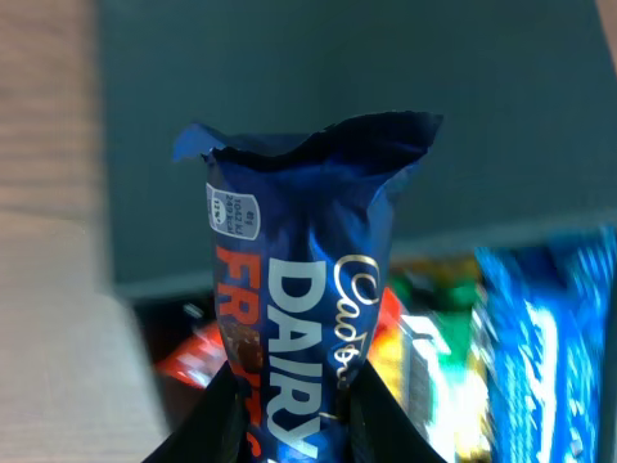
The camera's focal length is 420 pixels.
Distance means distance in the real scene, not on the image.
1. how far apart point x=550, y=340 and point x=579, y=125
around 8 cm
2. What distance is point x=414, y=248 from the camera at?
around 14 cm
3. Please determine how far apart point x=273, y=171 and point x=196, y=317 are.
around 14 cm
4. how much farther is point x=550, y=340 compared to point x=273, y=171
around 10 cm
